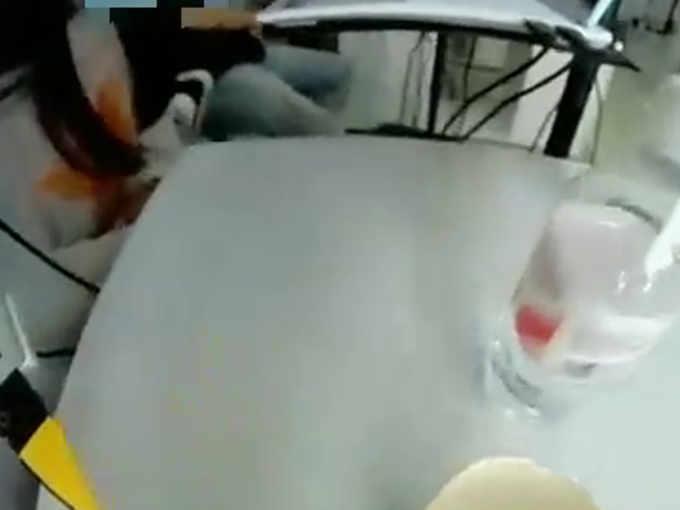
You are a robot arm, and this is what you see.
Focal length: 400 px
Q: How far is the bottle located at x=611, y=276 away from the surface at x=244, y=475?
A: Around 181 millimeters
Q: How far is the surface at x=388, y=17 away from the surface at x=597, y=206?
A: Around 222 millimeters
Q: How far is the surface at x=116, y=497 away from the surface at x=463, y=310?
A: Around 234 millimeters
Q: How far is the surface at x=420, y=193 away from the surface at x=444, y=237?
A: Around 53 millimeters
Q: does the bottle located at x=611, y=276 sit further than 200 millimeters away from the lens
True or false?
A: False
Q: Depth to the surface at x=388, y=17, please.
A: Around 252 millimeters
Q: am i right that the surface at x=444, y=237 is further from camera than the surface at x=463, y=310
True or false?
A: True
